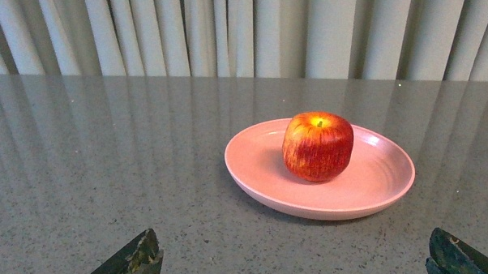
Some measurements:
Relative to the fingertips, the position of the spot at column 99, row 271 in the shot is lower.
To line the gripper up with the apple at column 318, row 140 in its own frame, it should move 46 mm right and 61 mm down.
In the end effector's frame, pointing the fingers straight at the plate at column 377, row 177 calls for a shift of 117 mm right and 114 mm down.
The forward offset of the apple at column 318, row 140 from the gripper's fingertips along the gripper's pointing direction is 193 mm.
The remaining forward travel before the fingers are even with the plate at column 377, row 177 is 214 mm.
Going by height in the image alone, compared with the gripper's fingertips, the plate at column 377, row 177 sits higher.
